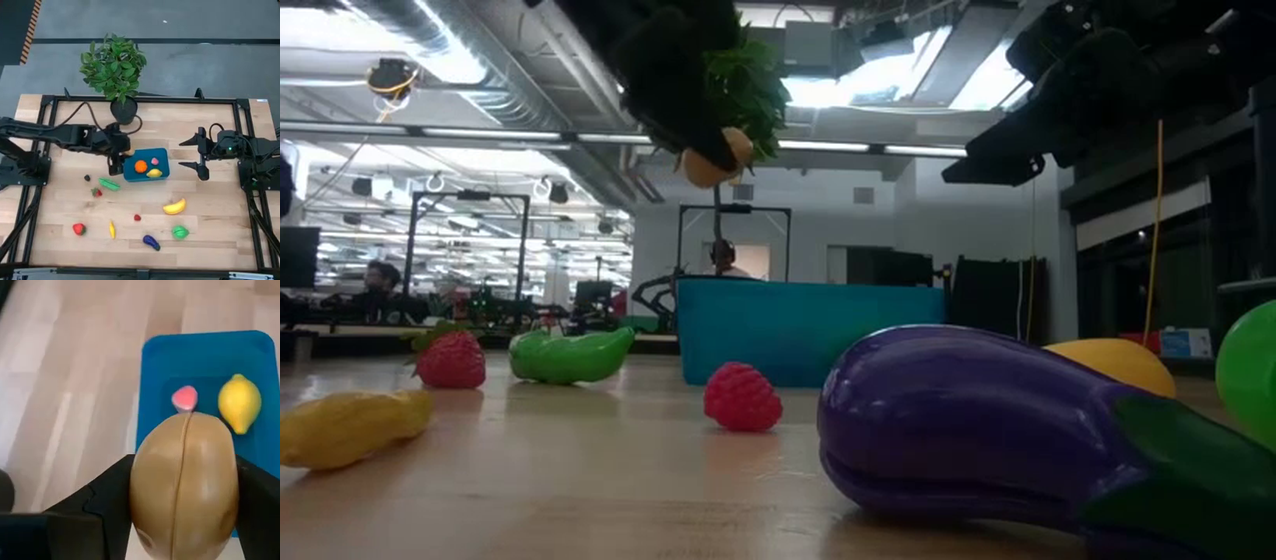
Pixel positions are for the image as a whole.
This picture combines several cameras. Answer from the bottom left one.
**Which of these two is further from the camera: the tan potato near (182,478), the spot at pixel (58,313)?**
The spot at pixel (58,313)

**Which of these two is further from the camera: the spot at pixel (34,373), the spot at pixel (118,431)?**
The spot at pixel (34,373)

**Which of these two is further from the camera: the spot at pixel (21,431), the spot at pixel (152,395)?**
The spot at pixel (21,431)

